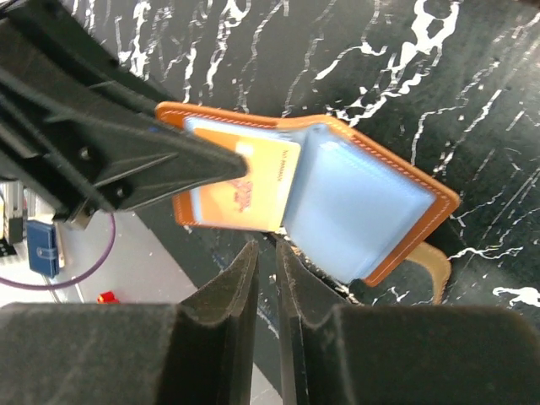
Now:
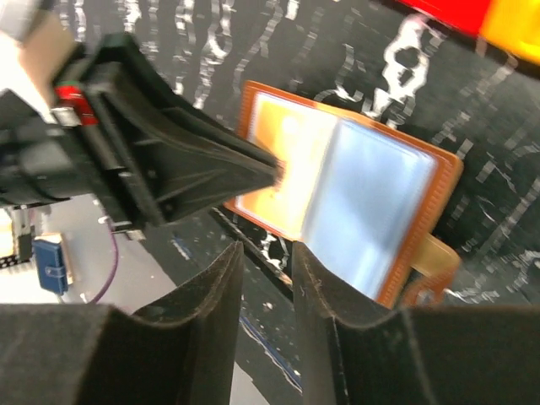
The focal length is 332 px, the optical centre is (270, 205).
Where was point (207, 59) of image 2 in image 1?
[226, 22]
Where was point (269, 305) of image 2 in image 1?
[274, 277]
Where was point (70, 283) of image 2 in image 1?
[62, 266]
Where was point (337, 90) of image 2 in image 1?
[361, 46]
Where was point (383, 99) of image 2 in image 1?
[409, 53]
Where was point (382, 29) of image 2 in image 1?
out of view
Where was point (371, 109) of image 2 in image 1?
[396, 63]
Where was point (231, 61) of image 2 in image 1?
[250, 22]
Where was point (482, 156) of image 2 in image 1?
[512, 104]
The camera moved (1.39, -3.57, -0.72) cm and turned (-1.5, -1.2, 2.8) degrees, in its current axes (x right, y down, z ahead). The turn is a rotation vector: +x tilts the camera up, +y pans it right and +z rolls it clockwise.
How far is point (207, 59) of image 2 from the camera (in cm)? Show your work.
Same point in image 1: (226, 22)
Lens distortion: small
With the camera's turn undone = (226, 22) rotated by (1.5, 1.2, -2.8) degrees = (223, 13)
Parallax in y = 13 - 59 = -46 px
Pixels from centre = 13 - 205 = -192 px
Depth = (focal length * move down - pixels from centre * move ahead) / parallax = (332 * (-3.57) - (-192) * (-0.72)) / (-46) = (-1185.24 - 138.24) / (-46) = -1323.48 / (-46) = 28.8 cm
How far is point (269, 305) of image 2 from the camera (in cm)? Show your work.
Same point in image 1: (274, 277)
Lens distortion: small
With the camera's turn undone = (274, 277) rotated by (1.5, 1.2, -2.8) degrees = (284, 268)
Parallax in y = 268 - 305 = -37 px
Pixels from centre = 268 - 205 = 63 px
Depth = (focal length * move down - pixels from centre * move ahead) / parallax = (332 * (-3.57) - 63 * (-0.72)) / (-37) = (-1185.24 - (-45.36)) / (-37) = -1139.88 / (-37) = 30.8 cm
